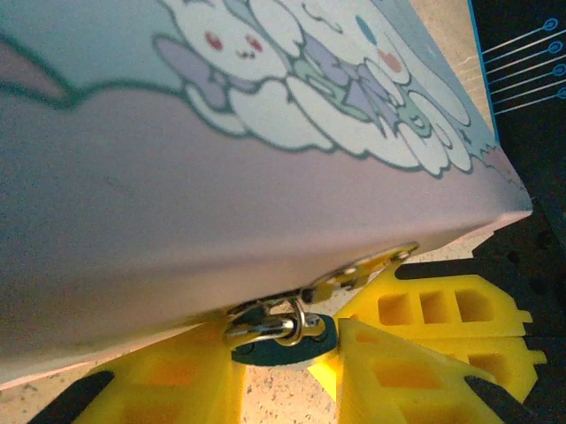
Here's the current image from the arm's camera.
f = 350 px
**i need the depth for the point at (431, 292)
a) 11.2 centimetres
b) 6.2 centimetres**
a

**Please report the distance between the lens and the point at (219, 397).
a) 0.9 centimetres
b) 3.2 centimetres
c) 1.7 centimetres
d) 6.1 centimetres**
d

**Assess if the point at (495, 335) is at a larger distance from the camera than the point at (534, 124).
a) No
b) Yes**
a

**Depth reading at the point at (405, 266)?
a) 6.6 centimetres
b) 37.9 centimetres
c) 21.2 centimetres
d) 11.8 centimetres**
d

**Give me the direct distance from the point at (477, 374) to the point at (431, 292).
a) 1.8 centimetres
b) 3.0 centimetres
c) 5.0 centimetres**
c

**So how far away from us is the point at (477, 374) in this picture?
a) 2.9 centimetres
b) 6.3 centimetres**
b

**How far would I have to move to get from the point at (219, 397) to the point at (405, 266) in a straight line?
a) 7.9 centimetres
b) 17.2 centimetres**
a

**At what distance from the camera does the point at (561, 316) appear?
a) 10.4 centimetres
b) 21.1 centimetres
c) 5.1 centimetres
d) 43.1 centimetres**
a

